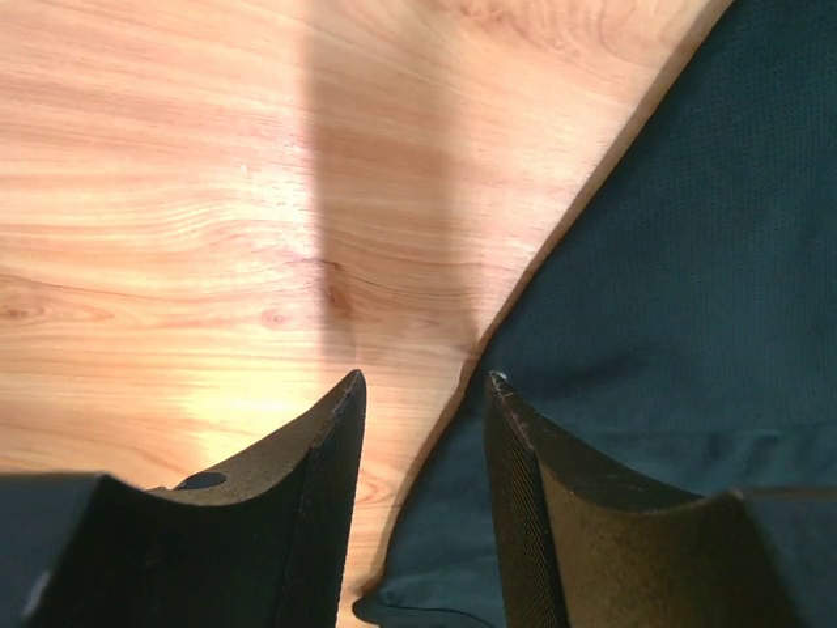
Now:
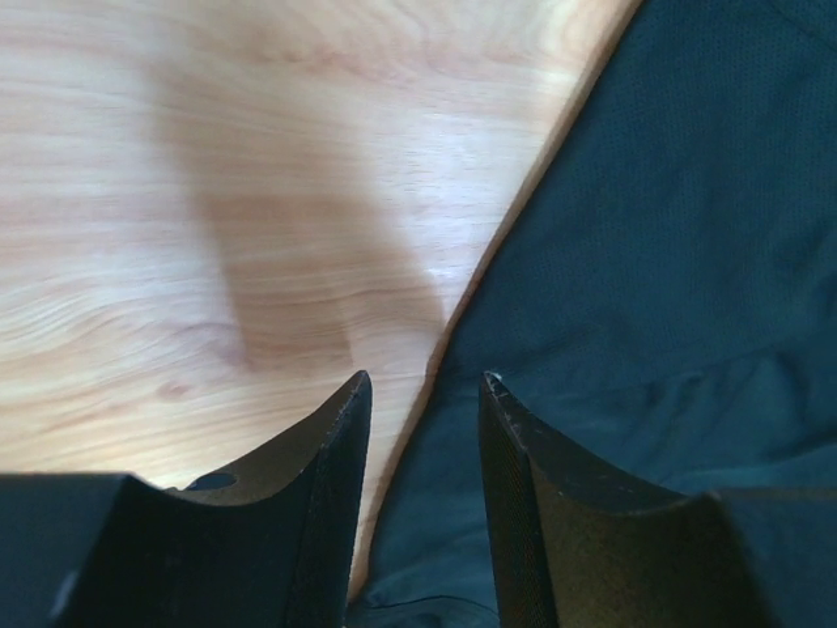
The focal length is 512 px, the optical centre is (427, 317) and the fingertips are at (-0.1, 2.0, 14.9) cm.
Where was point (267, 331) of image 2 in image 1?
[373, 281]
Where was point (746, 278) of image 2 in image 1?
out of view
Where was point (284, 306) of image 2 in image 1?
[395, 260]
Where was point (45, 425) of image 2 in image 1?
[156, 322]
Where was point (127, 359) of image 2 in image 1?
[242, 276]
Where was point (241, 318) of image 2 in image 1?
[352, 262]
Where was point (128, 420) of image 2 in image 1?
[228, 336]
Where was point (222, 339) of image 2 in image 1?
[330, 278]
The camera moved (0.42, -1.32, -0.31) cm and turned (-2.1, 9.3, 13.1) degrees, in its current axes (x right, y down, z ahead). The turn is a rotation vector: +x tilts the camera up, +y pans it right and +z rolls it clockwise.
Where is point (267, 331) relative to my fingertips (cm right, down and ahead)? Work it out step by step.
Match in image 1: (373, 281)
Lens distortion: small
Corrected for the turn = (373, 281) rotated by (2.1, -9.3, -13.1) degrees = (278, 284)
Parallax in y = 284 − 331 = -47 px
Pixels from centre = 284 − 317 = -33 px
Depth = (focal length × move down − pixels from centre × move ahead) ÷ parallax = (512 × (-1.32) − (-33) × (-0.31)) ÷ (-47) = (-675.84 − 10.23) ÷ (-47) = -686.07 ÷ (-47) = 14.6 cm
Right of the camera = (x − centre x) × depth ÷ focal length = (267 − 427) × 14.6 ÷ 512 = -4.6 cm
Down from the camera = (y − centre y) × depth ÷ focal length = (331 − 317) × 14.6 ÷ 512 = 0.4 cm
Offset = (right, down, depth) − fingertips = (-4.6, 0.4, 14.6) − (-0.1, 2.0, 14.9) = (-4.5, -1.6, -0.3) cm
Between the fingers? maybe
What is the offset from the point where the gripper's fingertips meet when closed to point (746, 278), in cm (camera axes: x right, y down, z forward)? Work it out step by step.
Match in image 1: out of view, so can't triangulate
Estimated depth ≈ 18.6 cm
Right of the camera = (x − centre x) × depth ÷ focal length = (746 − 427) × 18.6 ÷ 512 = 11.6 cm
Down from the camera = (y − centre y) × depth ÷ focal length = (278 − 317) × 18.6 ÷ 512 = -1.4 cm
Offset = (right, down, depth) − fingertips = (11.6, -1.4, 18.6) − (-0.1, 2.0, 14.9) = (11.7, -3.4, 3.7) cm
Between the fingers? no
